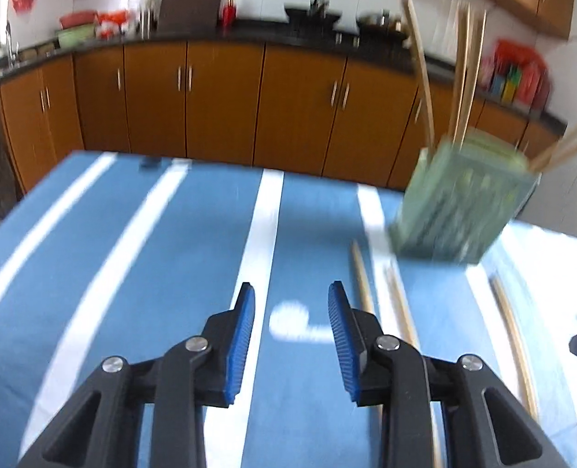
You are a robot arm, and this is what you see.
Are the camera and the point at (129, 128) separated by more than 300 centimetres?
No
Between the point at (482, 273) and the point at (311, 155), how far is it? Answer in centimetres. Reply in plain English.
From the point at (311, 155) to the point at (482, 273) it is 125.7 centimetres.
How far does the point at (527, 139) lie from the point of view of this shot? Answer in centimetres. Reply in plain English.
The estimated depth of the point at (527, 139) from the camera is 120.8 centimetres.
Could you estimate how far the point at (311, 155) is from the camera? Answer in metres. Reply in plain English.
The distance between the lens and the point at (311, 155) is 1.457 metres.
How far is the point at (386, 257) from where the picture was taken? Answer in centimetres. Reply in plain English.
Measured from the camera, the point at (386, 257) is 29.9 centimetres away.
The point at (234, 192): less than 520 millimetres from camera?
Yes
